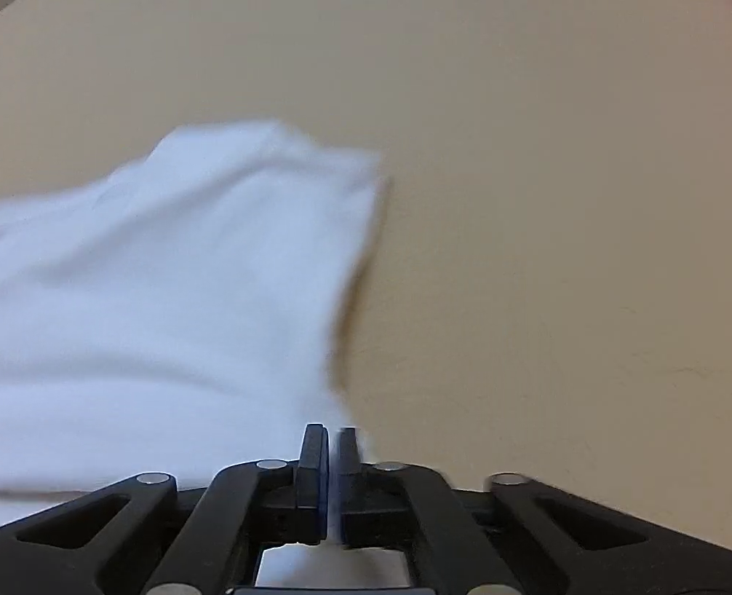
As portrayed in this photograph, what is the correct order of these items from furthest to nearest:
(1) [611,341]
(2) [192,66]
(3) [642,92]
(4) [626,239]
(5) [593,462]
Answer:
(2) [192,66] > (3) [642,92] > (4) [626,239] > (1) [611,341] > (5) [593,462]

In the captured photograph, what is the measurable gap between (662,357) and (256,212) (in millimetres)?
180

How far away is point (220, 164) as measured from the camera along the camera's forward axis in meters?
0.254

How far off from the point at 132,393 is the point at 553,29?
1.313 ft

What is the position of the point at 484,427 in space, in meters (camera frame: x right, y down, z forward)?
(0.040, 0.044, 0.178)

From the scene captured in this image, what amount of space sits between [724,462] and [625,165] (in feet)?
0.550

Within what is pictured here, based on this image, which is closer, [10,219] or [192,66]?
[10,219]

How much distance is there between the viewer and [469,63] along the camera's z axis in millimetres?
352

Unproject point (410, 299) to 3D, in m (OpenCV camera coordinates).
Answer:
(0.018, 0.001, 0.219)

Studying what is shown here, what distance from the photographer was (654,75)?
1.077 feet

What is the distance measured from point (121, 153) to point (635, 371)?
326 millimetres

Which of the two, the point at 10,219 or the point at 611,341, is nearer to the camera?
the point at 611,341

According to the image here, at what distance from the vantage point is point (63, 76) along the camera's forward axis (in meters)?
0.465

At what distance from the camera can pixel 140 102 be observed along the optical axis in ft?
1.252

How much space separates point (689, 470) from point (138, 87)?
451 mm

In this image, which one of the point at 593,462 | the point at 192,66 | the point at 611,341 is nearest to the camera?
the point at 593,462

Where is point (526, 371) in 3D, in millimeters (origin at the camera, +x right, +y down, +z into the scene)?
(58, 27, 191)

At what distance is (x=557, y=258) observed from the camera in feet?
0.737

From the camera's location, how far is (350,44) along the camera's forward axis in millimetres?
395

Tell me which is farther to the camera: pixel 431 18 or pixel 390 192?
pixel 431 18

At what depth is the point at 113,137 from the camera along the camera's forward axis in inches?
13.78

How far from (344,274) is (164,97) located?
262 millimetres

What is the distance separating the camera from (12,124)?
41.3 cm
